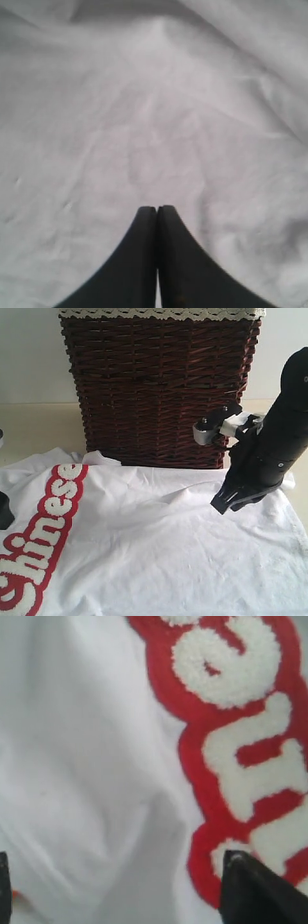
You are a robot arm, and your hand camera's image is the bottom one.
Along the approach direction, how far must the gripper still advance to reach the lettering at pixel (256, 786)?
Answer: About 6.9 cm
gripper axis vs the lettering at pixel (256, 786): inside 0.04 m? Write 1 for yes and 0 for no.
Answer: 0
